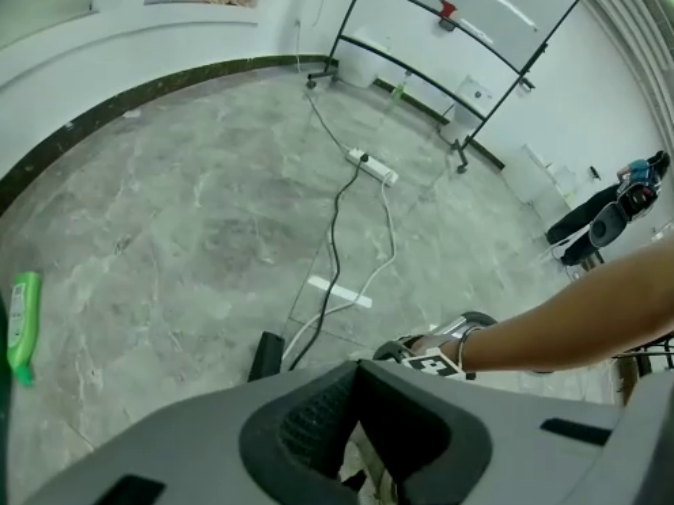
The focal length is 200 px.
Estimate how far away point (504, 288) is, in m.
0.84
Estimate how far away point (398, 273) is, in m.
0.61
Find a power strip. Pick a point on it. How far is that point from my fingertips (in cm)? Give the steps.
Where the fingertips would meet: at (372, 354), depth ≈ 11.0 cm
Power strip: at (373, 169), depth ≈ 81.8 cm
Forward = object depth − fingertip depth = 81.8 − 11.0 = 70.8 cm
Right of the fingertips ≈ 5.5 cm
Down from the fingertips ≈ -43.7 cm
Total distance = √(forward² + right² + down²) = √(70.8² + 5.5² + (-43.7)²) = 83.4 cm
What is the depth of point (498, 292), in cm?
79.3
